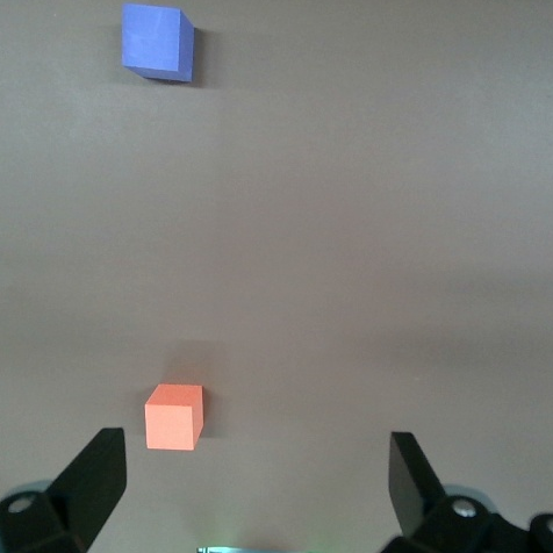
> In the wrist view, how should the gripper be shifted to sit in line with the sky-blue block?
left 12.3 centimeters, up 27.3 centimeters
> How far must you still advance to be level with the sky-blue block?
32.9 centimeters
